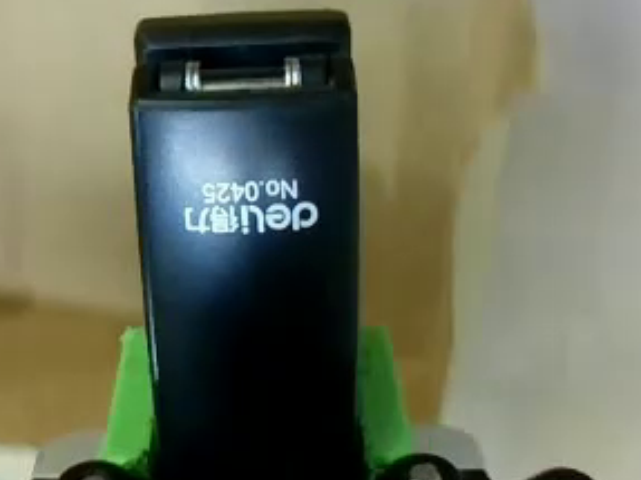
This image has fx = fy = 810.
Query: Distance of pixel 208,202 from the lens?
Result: 3.9 inches
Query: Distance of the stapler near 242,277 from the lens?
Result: 4.0 inches
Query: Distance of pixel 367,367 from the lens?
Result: 5.1 inches
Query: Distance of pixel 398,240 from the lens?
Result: 9.8 inches
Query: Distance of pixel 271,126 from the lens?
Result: 3.8 inches
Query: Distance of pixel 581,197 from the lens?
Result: 9.3 inches
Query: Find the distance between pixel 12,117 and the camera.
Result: 9.8 inches
